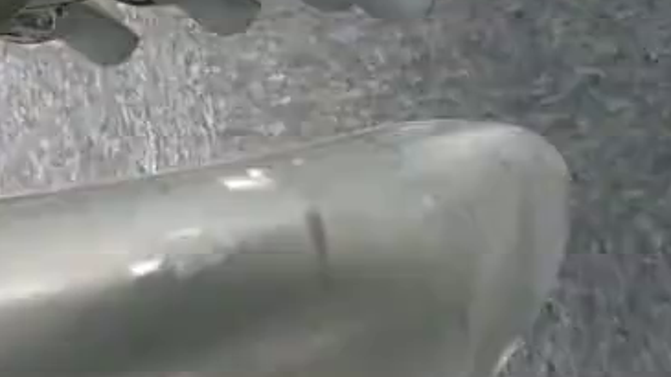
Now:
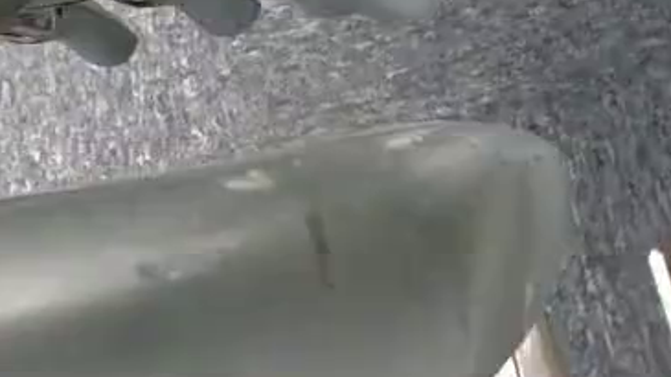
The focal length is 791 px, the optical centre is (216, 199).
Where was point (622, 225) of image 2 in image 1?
[617, 371]
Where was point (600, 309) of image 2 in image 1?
out of view
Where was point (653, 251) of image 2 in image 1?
out of view
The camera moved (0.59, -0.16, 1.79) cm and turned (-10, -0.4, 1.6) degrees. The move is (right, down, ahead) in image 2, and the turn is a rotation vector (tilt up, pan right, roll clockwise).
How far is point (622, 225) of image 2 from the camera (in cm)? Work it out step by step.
Same point in image 1: (617, 371)
Lens distortion: small
With the camera's turn undone = (617, 371) rotated by (10, 0.4, -1.6) degrees = (618, 220)
Parallax in y = 220 - 225 = -5 px, too small to triangulate
Depth by eye: about 66.3 cm
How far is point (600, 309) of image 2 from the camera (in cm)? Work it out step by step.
Same point in image 1: out of view, so can't triangulate
Depth by eye: about 65.6 cm
